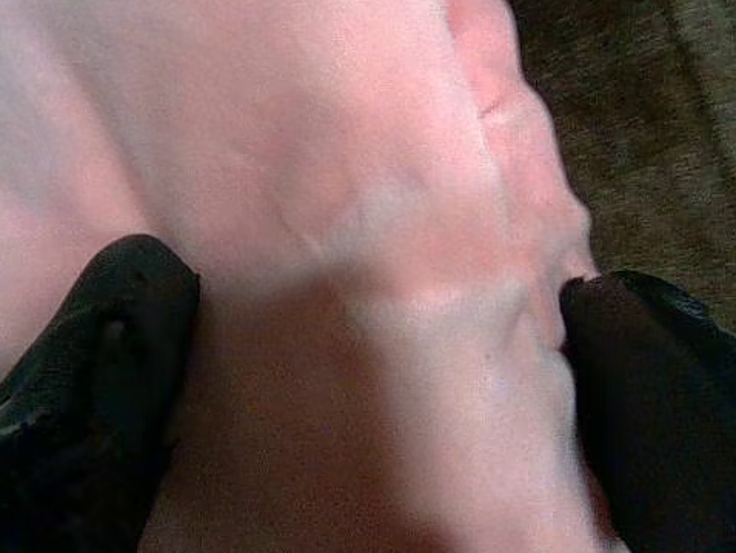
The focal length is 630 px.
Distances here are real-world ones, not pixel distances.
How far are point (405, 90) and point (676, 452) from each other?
51 millimetres

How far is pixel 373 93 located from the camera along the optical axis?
71 mm

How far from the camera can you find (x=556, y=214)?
0.287 ft

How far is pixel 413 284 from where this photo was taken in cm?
7.1

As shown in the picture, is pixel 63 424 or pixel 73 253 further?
pixel 73 253

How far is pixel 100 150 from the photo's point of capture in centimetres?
9.7

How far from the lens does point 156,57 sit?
85 mm

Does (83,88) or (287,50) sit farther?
(83,88)

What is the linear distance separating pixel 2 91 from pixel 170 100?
0.121 ft

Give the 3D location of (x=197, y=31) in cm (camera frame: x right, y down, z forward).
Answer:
(-2.2, -3.2, 8.0)

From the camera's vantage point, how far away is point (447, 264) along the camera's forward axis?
0.071m

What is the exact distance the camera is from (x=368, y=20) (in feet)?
0.233

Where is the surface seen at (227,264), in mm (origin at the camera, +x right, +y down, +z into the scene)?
(-20, -2, 88)

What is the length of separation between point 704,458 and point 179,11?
0.270 ft

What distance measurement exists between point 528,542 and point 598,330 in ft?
0.094

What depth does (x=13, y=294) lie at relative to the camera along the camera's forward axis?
0.103 m

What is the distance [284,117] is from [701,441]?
5.9 centimetres

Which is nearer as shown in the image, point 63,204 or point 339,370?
point 339,370

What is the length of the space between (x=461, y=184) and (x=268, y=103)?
0.026 m

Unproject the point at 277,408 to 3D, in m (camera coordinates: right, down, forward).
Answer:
(-0.012, 0.017, 0.083)

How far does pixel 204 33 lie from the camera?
0.079 m
